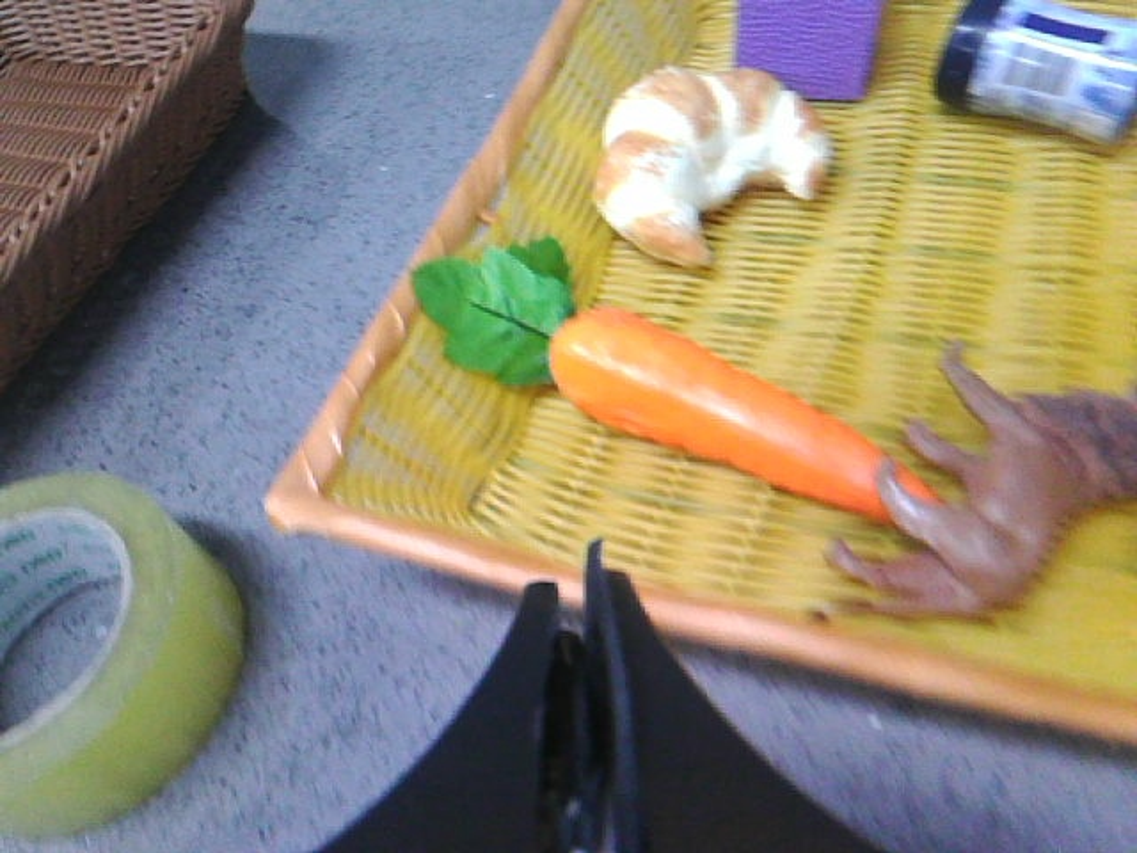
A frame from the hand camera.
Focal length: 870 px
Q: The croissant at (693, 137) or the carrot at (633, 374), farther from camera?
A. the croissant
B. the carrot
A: A
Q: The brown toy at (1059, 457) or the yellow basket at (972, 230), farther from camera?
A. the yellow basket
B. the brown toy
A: A
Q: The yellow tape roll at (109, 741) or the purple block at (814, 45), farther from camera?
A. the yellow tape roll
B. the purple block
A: B
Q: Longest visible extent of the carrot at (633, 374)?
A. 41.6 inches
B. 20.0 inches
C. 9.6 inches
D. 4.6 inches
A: D
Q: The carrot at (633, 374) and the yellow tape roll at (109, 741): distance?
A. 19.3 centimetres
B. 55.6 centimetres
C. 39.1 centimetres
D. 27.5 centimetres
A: A
